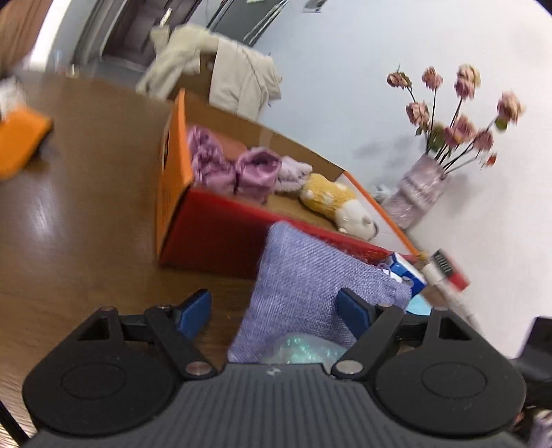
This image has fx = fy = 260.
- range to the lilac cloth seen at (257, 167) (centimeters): 26.4
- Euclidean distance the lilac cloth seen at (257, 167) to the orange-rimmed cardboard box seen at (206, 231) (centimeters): 13.4
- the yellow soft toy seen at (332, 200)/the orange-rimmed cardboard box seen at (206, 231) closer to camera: orange-rimmed cardboard box
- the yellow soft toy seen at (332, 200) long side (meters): 0.128
